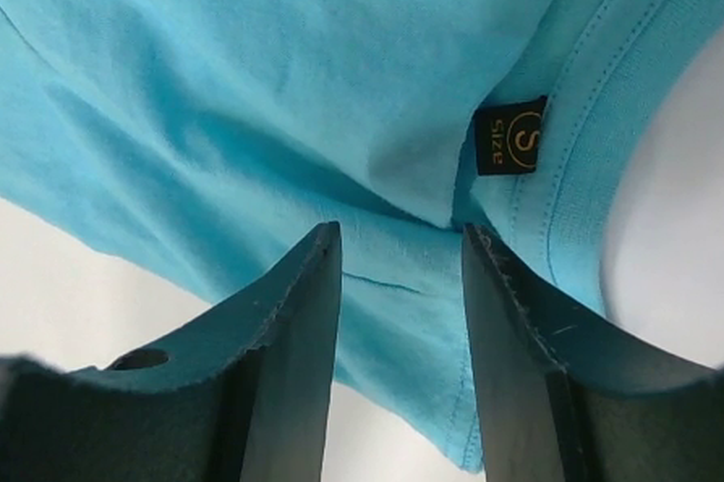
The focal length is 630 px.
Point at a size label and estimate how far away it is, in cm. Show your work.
Location: (511, 136)
Edges: (510, 105), (510, 175)
Size in pixels = 175 - 105 = 70 px
Real size ≈ 1.8 cm
Distance = focal length * real size / size in pixels = 630 * 1.8 / 70 = 16.2 cm
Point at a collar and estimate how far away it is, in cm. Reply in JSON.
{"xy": [655, 21], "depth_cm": 13.4}
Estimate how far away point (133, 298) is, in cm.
24.7
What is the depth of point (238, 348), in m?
0.074
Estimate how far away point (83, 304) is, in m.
0.261
